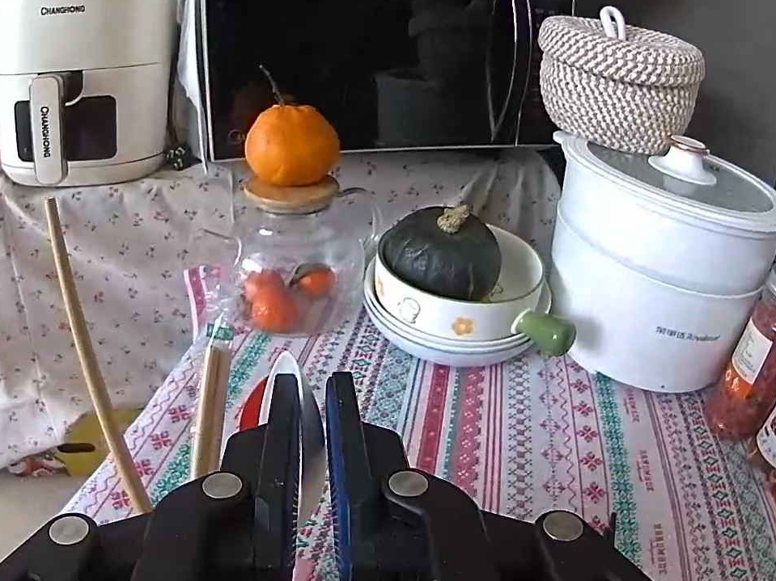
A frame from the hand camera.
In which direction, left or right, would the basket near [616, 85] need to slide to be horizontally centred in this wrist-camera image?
Left.

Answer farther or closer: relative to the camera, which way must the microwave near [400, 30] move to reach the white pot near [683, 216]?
Closer.

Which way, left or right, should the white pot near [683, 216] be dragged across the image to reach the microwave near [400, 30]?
Left.

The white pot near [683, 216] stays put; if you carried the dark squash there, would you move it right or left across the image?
Right.

